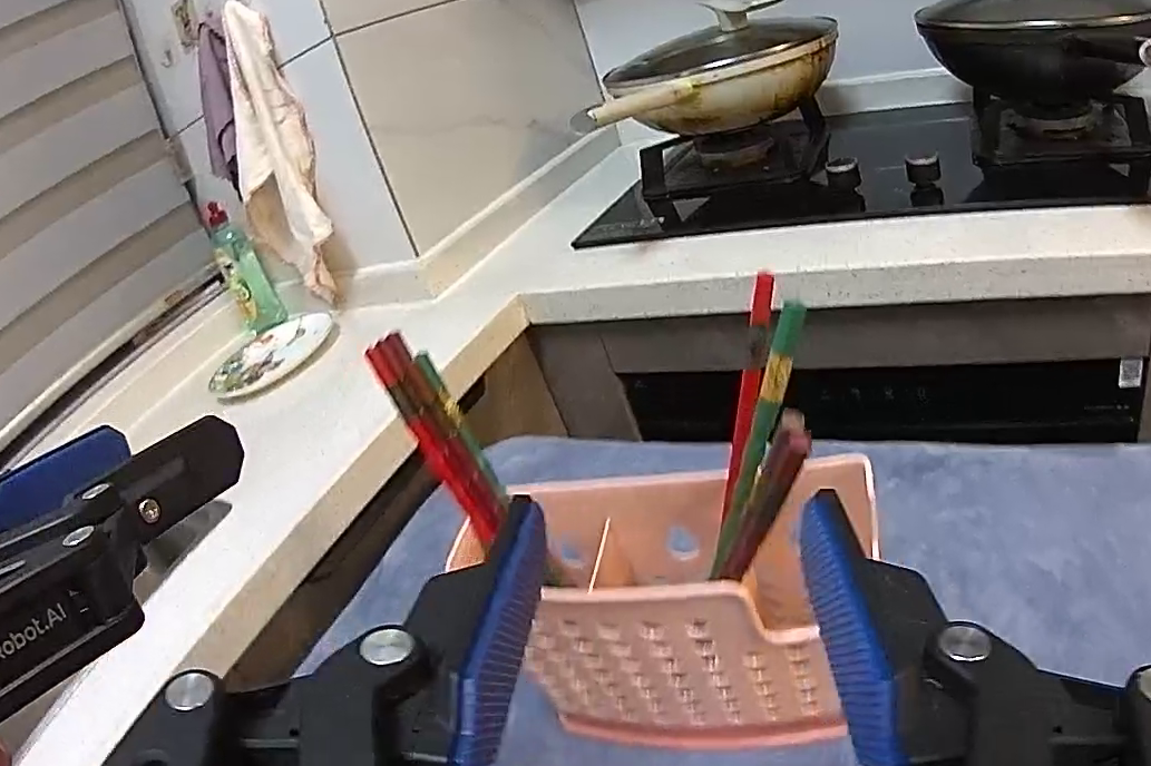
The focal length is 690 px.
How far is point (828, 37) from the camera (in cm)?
79.5
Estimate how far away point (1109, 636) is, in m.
0.305
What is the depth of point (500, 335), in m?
0.758
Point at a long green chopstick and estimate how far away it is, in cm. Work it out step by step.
Location: (777, 371)
Edges: (726, 556), (796, 302)
Span in the image = √((796 − 726)² + (556 − 302)²) = 263 px
Actual span ≈ 9.8 cm
Depth = focal length × actual span / span in the image = 690 × 9.8 / 263 = 25.7 cm
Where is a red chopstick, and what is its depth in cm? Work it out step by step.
Location: (764, 281)
Edges: (736, 486), (768, 273)
Span in the image = √((768 − 736)² + (486 − 273)²) = 215 px
Actual span ≈ 9.0 cm
Depth = focal length × actual span / span in the image = 690 × 9.0 / 215 = 28.9 cm
